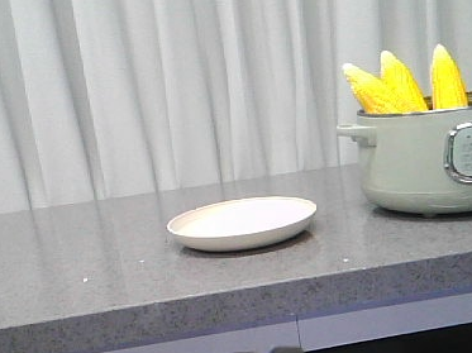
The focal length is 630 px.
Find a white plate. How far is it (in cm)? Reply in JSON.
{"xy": [218, 223], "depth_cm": 87.9}
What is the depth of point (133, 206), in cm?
112.7
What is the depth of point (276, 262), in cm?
70.7
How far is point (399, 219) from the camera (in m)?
0.813
